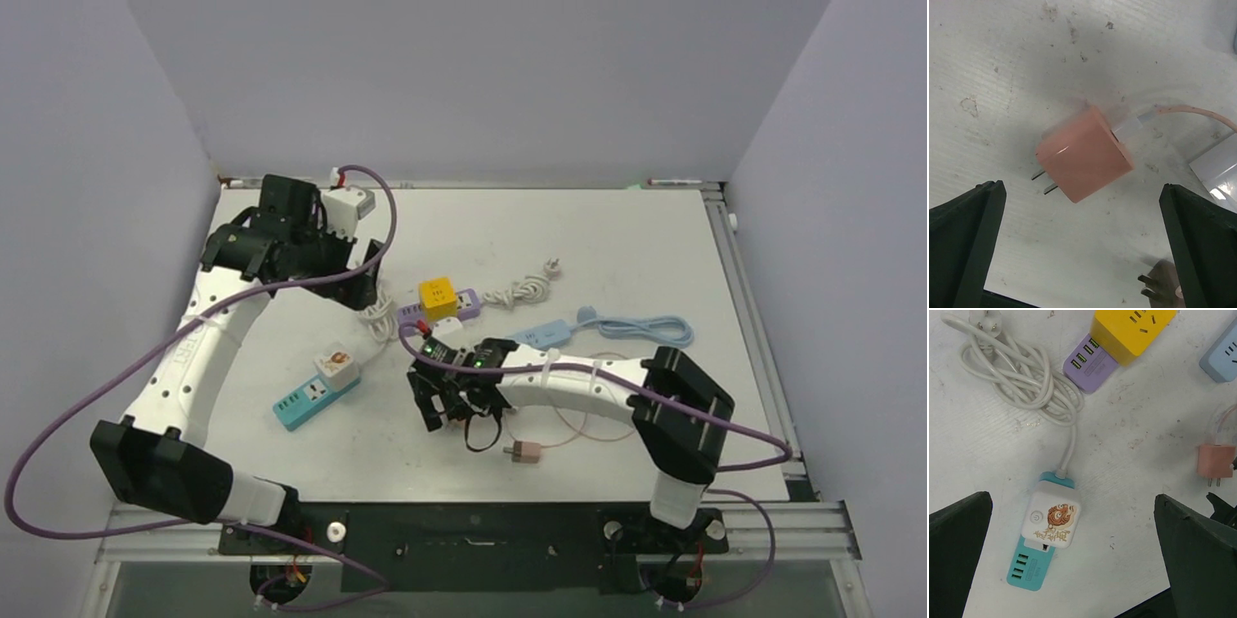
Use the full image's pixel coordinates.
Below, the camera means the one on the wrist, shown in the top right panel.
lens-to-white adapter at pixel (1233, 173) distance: 16.4 cm
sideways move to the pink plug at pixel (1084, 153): 0.1 cm right
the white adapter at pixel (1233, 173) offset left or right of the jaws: 8.7 cm right
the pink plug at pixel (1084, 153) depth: 15.9 cm
